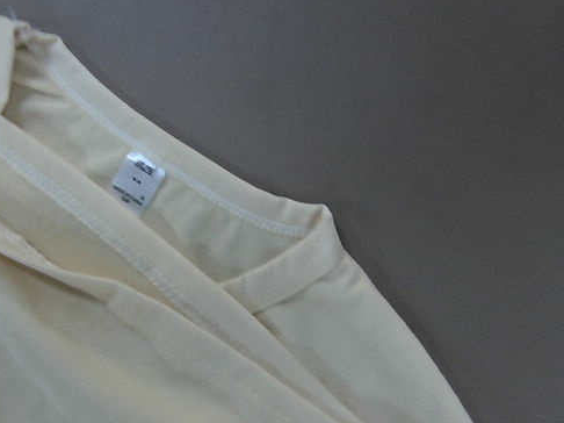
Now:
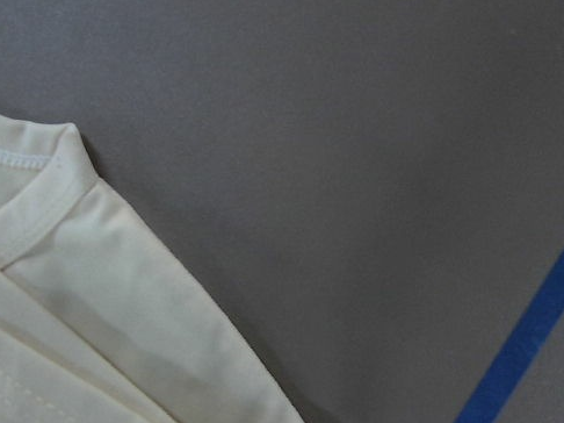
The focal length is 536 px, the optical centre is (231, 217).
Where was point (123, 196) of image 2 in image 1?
[363, 269]
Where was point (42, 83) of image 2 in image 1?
[300, 169]
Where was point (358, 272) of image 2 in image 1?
[546, 346]
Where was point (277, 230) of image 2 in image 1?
[483, 306]
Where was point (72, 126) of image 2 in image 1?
[325, 207]
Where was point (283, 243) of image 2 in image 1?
[487, 317]
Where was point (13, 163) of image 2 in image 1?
[275, 230]
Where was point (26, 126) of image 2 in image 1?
[287, 202]
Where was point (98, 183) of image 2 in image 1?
[345, 256]
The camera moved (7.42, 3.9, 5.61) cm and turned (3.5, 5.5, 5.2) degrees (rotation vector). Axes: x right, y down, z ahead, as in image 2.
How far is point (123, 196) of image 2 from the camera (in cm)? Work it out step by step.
Match in image 1: (363, 269)
Lens distortion: small
With the camera's turn undone = (363, 269) rotated by (-3.5, -5.5, -5.2) degrees = (316, 291)
Disparity in x = 316 − 123 = 193 px
Pixels from centre = 316 − 231 = 85 px
Depth = (focal length × move right − pixels from centre × move ahead) ÷ disparity = (536 × 7.42 − 85 × 5.61) ÷ 193 = (3977.12 − 476.85) ÷ 193 = 3500.27 ÷ 193 = 18.1 cm
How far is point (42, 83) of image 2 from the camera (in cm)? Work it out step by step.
Match in image 1: (300, 169)
Lens distortion: small
With the camera's turn undone = (300, 169) rotated by (-3.5, -5.5, -5.2) degrees = (245, 198)
Disparity in x = 245 − 42 = 203 px
Pixels from centre = 245 − 231 = 14 px
Depth = (focal length × move right − pixels from centre × move ahead) ÷ disparity = (536 × 7.42 − 14 × 5.61) ÷ 203 = (3977.12 − 78.54) ÷ 203 = 3898.58 ÷ 203 = 19.2 cm
